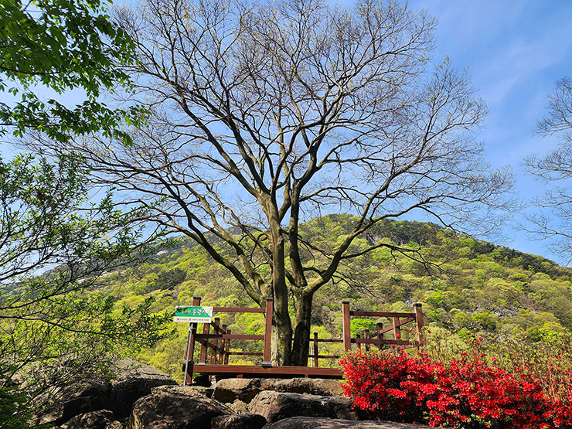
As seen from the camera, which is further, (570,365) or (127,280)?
(127,280)

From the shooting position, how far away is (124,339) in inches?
176

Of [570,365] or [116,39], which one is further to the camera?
[570,365]

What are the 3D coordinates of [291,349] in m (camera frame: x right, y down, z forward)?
(0.13, 3.06, 8.09)

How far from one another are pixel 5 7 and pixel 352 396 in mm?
5831

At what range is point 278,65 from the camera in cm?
838

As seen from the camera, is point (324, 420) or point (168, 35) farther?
point (168, 35)

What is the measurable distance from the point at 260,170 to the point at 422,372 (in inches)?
278

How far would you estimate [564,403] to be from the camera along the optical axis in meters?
4.06

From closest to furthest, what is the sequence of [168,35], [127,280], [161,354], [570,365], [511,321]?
[570,365], [127,280], [168,35], [161,354], [511,321]

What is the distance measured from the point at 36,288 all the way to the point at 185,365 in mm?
3596

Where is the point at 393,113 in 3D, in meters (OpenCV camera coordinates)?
(2.57, -2.43, 8.59)

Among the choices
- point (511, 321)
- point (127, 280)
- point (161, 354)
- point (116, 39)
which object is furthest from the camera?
point (511, 321)

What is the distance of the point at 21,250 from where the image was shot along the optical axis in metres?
3.42

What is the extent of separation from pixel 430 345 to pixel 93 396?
5666 mm

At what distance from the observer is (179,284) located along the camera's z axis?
97.6ft

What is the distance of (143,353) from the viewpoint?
17484 mm

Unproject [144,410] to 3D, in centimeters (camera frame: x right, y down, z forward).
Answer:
(-187, 259, 475)

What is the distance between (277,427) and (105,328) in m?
2.40

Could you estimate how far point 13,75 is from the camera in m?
3.54

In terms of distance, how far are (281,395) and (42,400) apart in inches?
124

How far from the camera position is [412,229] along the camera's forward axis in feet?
126

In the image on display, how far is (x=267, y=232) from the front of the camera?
978 centimetres
